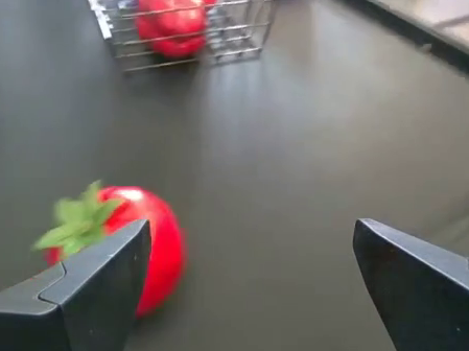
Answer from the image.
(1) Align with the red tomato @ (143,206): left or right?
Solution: left
